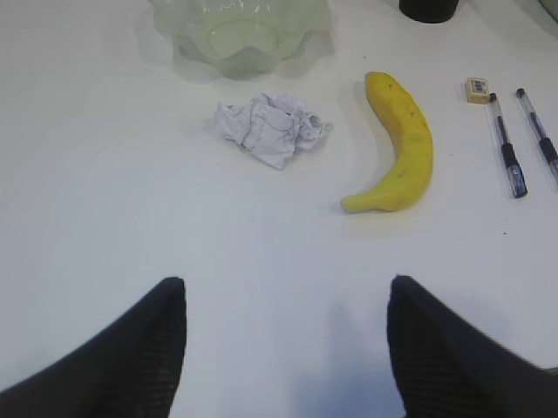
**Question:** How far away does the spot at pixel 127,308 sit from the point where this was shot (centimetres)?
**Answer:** 34.7 cm

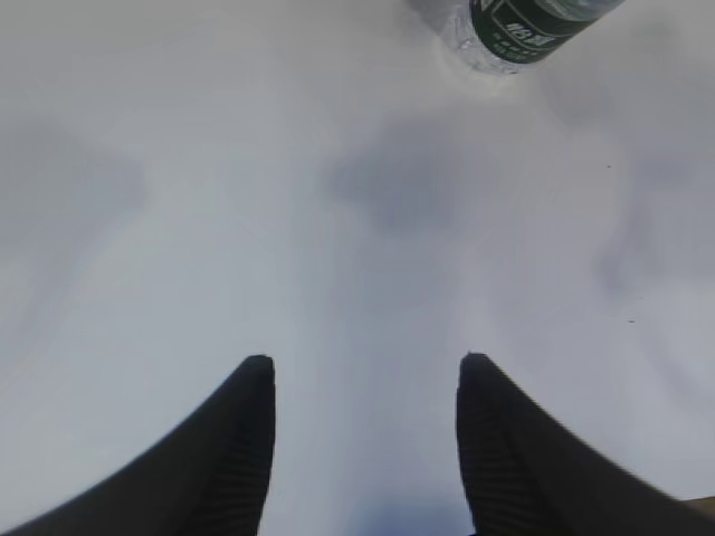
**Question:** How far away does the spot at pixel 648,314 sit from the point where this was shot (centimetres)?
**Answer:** 34.9 cm

